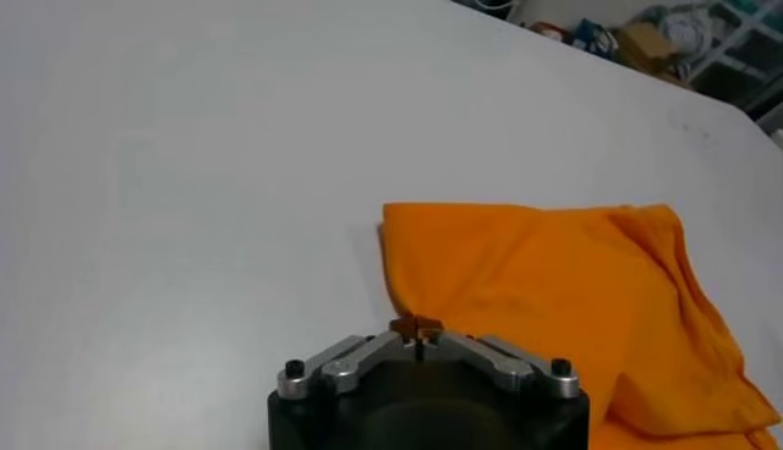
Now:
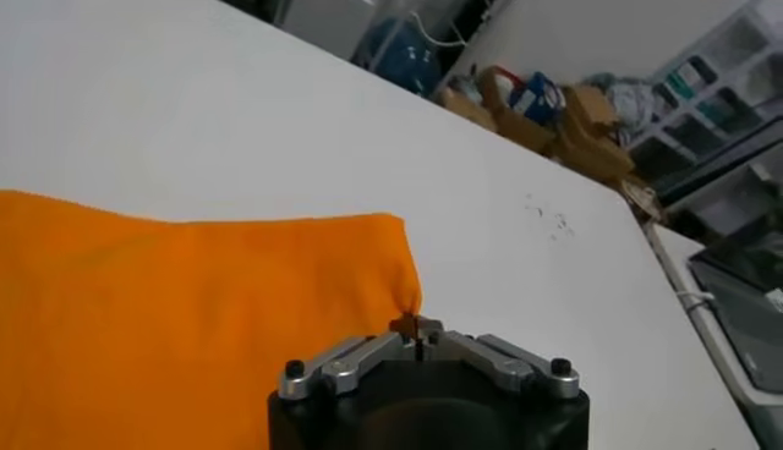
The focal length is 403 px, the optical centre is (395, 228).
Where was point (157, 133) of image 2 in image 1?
[426, 87]
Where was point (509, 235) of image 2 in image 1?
[674, 148]
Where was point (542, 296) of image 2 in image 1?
[721, 195]
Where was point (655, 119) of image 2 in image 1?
[715, 43]
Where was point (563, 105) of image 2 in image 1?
[616, 47]
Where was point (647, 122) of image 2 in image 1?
[708, 48]
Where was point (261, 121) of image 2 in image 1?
[476, 72]
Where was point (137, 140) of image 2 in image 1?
[419, 93]
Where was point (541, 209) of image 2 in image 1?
[685, 125]
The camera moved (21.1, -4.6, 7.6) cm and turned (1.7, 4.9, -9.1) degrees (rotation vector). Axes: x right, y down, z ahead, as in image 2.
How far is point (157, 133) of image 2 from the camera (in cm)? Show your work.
Same point in image 1: (426, 87)
Lens distortion: small
Corrected for the turn = (426, 87) rotated by (-1.7, -4.9, 9.1) degrees = (412, 105)
Parallax in x = 412 - 157 = 255 px
Pixels from centre = 412 - 395 = 17 px
Depth = (focal length · move right - pixels from centre · move ahead) / parallax = (403 · 21.1 - 17 · 7.6) / 255 = (8503.3 - 129.2) / 255 = 8374.1 / 255 = 32.8 cm
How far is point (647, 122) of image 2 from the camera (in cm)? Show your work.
Same point in image 1: (708, 48)
Lens distortion: small
Corrected for the turn = (708, 48) rotated by (-1.7, -4.9, 9.1) degrees = (675, 118)
Parallax in x = 675 - 647 = 28 px
Pixels from centre = 675 - 395 = 280 px
Depth = (focal length · move right - pixels from centre · move ahead) / parallax = (403 · 21.1 - 280 · 7.6) / 28 = (8503.3 - 2128) / 28 = 6375.3 / 28 = 227.7 cm
